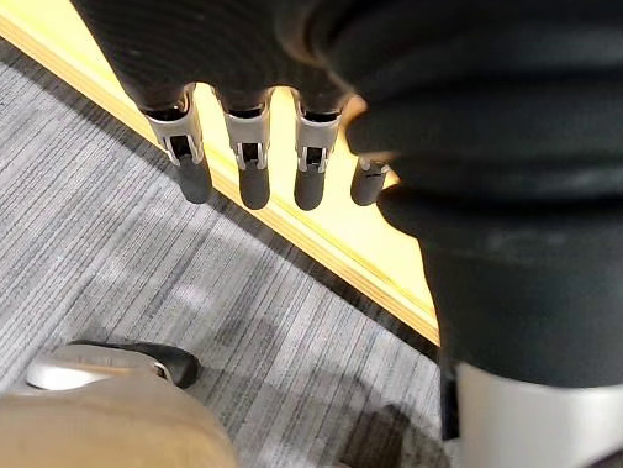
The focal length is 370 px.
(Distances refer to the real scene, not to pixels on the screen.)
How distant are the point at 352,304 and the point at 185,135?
0.544 m

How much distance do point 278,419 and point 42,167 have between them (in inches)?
19.67

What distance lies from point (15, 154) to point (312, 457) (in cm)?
61.6

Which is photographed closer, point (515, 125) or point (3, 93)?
point (515, 125)

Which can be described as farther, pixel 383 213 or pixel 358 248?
pixel 358 248

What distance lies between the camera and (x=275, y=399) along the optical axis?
54.9 cm

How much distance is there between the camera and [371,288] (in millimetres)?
467

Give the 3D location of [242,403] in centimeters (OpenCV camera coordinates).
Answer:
(-10.3, 25.1, 52.8)

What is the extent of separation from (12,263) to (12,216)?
0.064 metres

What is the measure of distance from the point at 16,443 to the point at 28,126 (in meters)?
0.545

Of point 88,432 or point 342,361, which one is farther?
point 342,361

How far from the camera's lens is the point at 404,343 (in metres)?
0.662

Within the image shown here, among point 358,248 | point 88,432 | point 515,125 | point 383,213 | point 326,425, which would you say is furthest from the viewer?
point 326,425

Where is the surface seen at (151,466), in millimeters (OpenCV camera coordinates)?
(-61, 88, 131)

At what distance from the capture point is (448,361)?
62mm

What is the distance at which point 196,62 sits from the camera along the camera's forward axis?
0.256 ft

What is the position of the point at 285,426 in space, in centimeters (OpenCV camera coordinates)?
(-4.0, 29.4, 54.4)

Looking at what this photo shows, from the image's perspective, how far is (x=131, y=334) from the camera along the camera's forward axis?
0.495m

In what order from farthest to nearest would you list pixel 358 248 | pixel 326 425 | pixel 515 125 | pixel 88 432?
pixel 326 425 > pixel 358 248 > pixel 88 432 > pixel 515 125

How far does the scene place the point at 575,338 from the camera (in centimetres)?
4.8

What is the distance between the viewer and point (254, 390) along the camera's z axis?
0.539m

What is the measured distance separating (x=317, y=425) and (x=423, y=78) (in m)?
0.604

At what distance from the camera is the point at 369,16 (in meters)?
0.052
